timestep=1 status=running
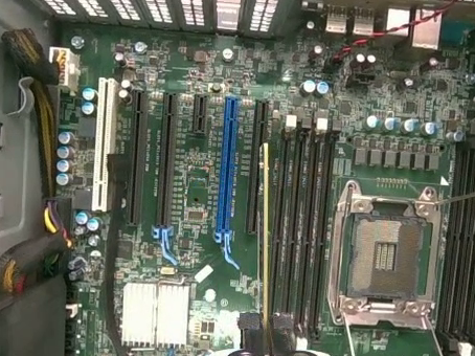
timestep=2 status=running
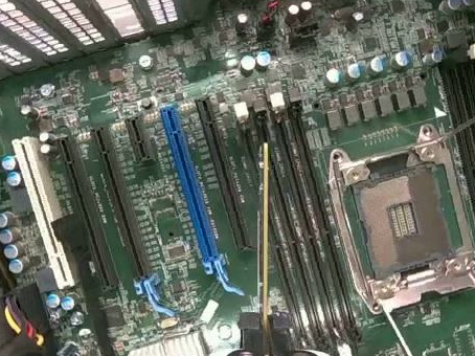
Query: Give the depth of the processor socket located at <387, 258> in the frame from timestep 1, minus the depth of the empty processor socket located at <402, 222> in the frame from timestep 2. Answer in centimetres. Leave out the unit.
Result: 4.4
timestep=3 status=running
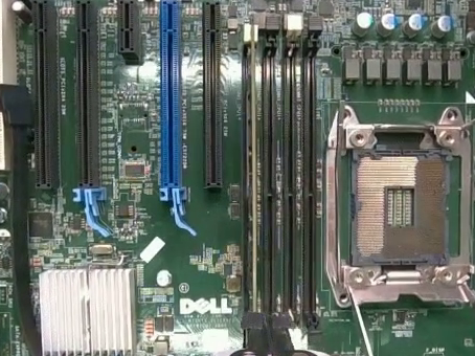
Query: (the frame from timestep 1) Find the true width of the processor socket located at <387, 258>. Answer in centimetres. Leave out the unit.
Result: 7.7
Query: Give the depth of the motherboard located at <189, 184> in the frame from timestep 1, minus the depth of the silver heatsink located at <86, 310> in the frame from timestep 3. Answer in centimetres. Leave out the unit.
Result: 8.1
